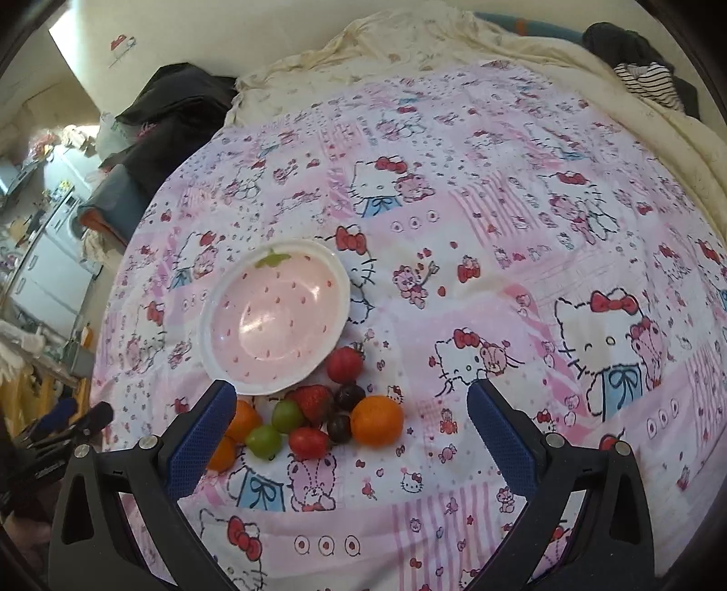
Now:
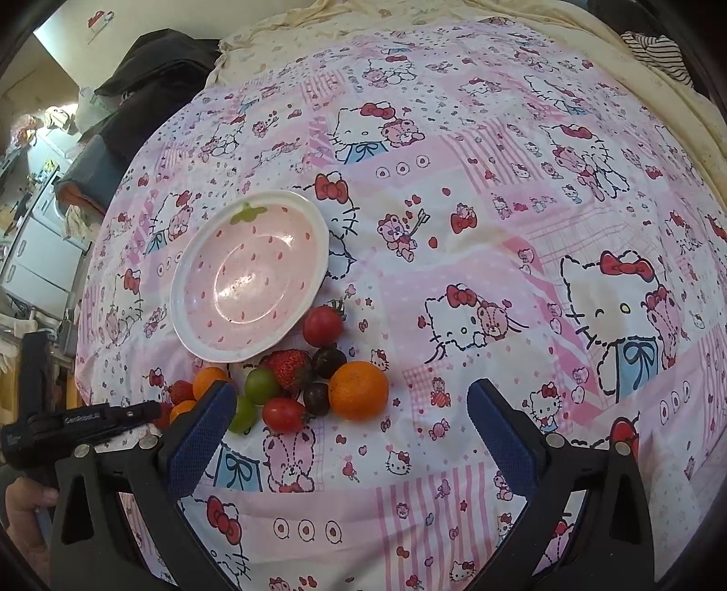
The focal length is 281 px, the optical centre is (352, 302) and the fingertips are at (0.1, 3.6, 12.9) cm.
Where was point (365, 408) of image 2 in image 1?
[382, 435]
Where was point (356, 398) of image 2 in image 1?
[374, 426]
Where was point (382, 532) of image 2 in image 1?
[397, 544]
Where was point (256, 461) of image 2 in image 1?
[280, 484]
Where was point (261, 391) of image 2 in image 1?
[286, 421]
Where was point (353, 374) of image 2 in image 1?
[371, 406]
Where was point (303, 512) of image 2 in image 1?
[324, 528]
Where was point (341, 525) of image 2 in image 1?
[360, 539]
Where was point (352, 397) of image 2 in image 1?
[370, 425]
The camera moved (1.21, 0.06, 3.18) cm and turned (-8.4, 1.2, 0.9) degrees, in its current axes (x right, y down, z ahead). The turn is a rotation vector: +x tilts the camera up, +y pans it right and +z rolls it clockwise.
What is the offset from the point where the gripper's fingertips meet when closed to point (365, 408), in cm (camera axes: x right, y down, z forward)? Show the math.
Same point in image 1: (382, 435)
Lens distortion: too large to triangulate
Estimated depth ≈ 17.8 cm
Right of the camera ≈ 0.9 cm
Down from the camera ≈ 7.1 cm
Offset = (right, down, depth) − fingertips = (0.9, 7.1, 17.8) − (0.1, 3.6, 12.9) = (0.8, 3.5, 4.9) cm
Is that point where the fingertips would close? no
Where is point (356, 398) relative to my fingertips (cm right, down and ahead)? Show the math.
Same point in image 1: (374, 426)
Lens distortion: too large to triangulate
Estimated depth ≈ 17.8 cm
Right of the camera ≈ 0.3 cm
Down from the camera ≈ 6.4 cm
Offset = (right, down, depth) − fingertips = (0.3, 6.4, 17.8) − (0.1, 3.6, 12.9) = (0.2, 2.8, 4.9) cm
Is that point where the fingertips would close? no
